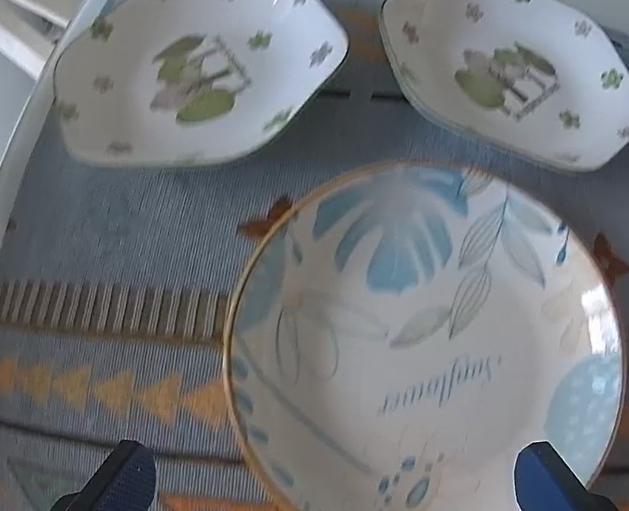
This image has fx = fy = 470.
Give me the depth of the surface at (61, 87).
Approximately 26.2 cm
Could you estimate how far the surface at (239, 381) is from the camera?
Approximately 19.9 cm
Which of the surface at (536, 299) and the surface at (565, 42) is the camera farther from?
The surface at (565, 42)
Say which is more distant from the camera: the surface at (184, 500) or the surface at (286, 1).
The surface at (286, 1)
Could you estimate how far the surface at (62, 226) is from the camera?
Approximately 26.0 cm
